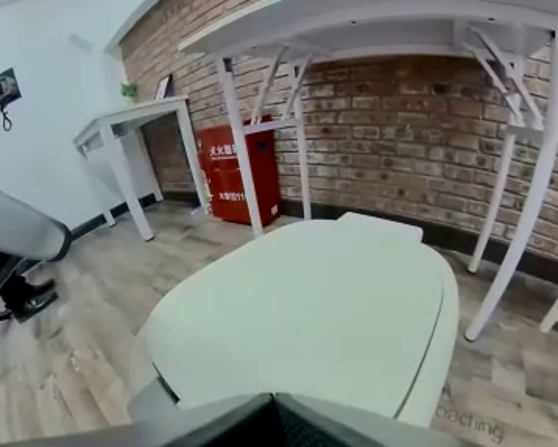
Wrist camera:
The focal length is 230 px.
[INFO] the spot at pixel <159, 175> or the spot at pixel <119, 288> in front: the spot at pixel <119, 288>
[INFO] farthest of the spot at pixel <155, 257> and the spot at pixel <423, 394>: the spot at pixel <155, 257>
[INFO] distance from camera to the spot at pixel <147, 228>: 1306 mm
